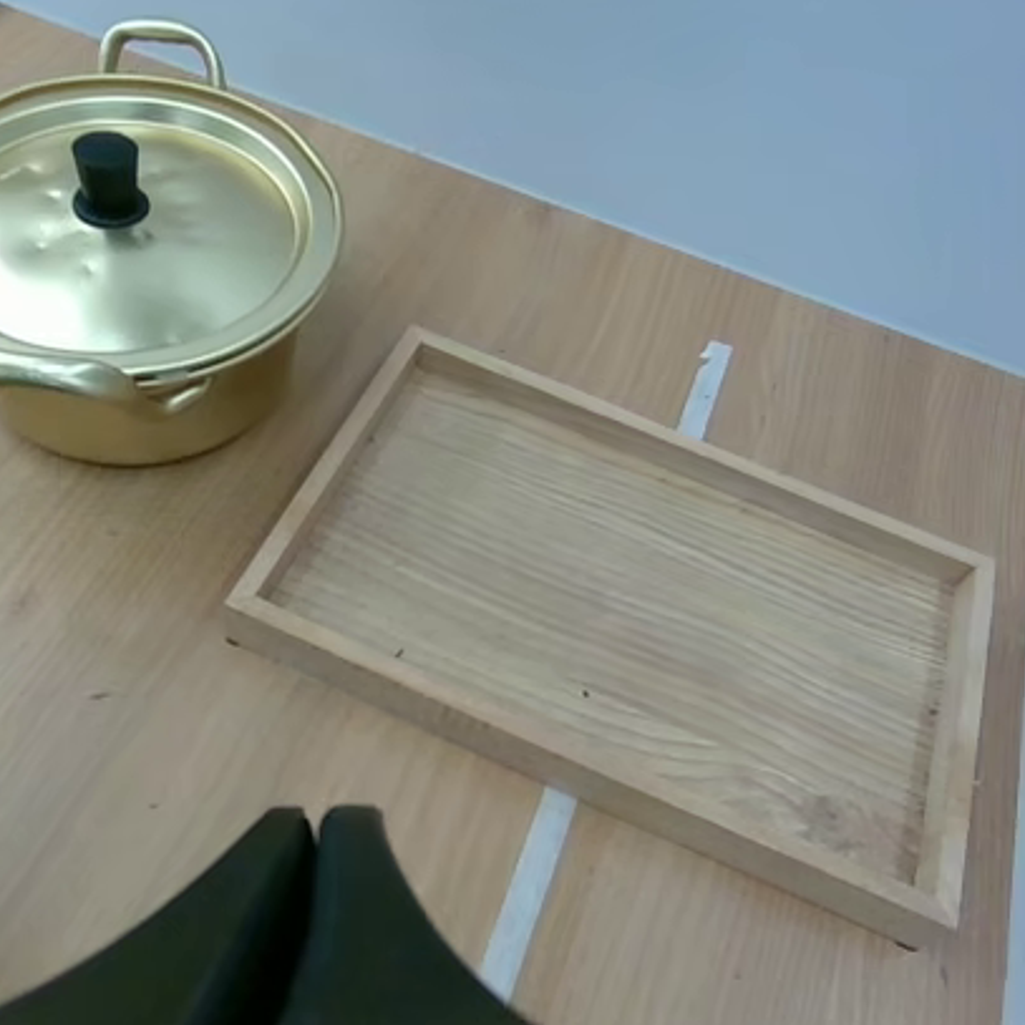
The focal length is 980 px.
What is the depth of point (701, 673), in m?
0.362
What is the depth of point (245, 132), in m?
0.397
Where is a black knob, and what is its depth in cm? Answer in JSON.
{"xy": [112, 175], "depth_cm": 33.9}
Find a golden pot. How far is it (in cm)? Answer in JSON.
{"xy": [112, 260], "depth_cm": 34.6}
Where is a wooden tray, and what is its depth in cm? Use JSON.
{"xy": [336, 656], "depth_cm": 33.2}
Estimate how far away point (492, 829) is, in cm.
32.9
